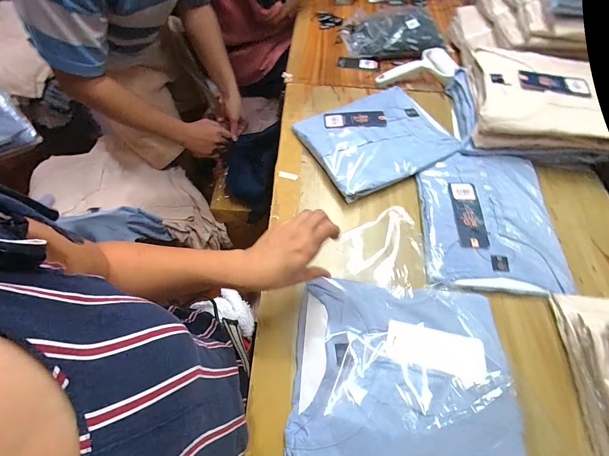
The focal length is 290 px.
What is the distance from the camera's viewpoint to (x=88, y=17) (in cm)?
52.4

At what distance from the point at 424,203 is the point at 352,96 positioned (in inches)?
12.16

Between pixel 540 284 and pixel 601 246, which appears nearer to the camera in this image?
pixel 540 284

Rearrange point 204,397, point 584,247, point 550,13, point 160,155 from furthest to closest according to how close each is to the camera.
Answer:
point 160,155 → point 550,13 → point 584,247 → point 204,397

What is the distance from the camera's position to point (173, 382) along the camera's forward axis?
0.200 m

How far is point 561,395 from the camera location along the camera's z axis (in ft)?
1.212

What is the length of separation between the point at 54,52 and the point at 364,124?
60.6 centimetres

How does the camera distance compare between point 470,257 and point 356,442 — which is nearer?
point 356,442

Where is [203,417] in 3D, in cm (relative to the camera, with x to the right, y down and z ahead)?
(-8.1, 15.1, 23.4)

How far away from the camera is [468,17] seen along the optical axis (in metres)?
0.763

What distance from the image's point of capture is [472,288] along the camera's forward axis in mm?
433

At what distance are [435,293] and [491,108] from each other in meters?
0.332

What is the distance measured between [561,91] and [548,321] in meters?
0.400

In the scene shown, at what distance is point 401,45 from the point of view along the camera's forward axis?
729mm

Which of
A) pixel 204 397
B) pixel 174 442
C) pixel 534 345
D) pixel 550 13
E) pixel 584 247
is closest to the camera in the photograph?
pixel 174 442

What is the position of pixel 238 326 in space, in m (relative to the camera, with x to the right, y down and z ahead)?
(-0.107, 0.160, 0.478)

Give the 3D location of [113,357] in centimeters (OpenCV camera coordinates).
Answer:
(-11.4, 7.8, 17.6)

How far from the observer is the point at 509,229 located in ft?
1.546

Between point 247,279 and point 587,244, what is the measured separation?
57.1cm

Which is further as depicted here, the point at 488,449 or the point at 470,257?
the point at 470,257

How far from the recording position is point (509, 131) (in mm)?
488

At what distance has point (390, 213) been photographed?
0.410 m

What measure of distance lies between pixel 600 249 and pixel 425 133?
352 mm
